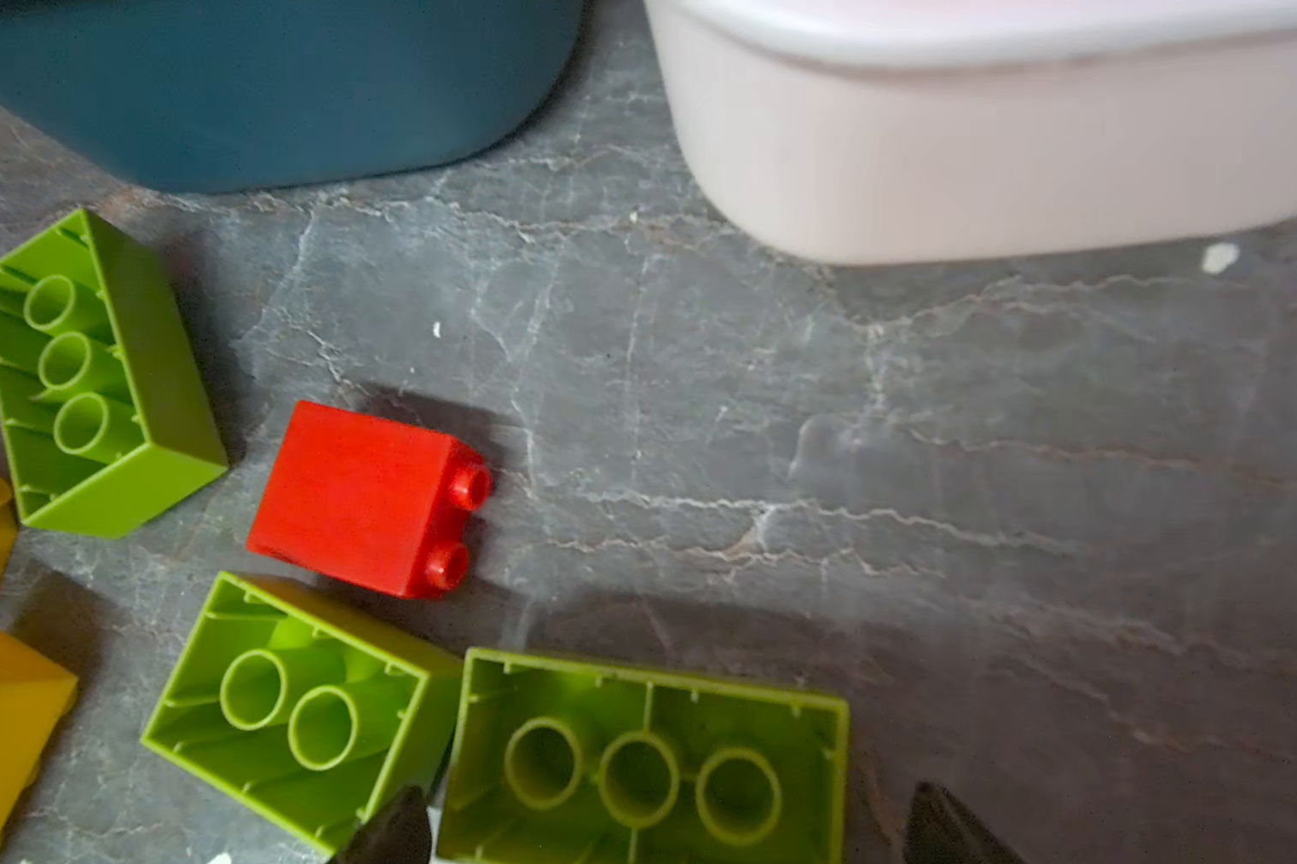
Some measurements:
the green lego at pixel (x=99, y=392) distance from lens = 0.13 metres
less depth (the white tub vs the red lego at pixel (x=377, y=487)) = The white tub
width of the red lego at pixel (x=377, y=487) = 0.04 metres
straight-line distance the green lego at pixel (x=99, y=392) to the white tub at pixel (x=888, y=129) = 0.17 metres
